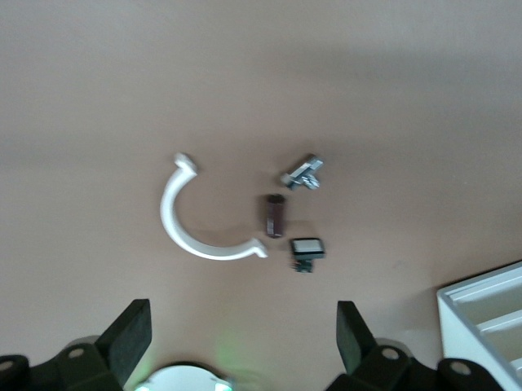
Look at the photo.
### If I drag the clip located at (181, 236) straight away from the small switch located at (308, 249), which way does it move in the image, right or left?
Left.

### If someone wants to set a spoon beside the small switch located at (308, 249) on the same side as the gripper, which side, right or left, in the camera's view should they use?
Left.

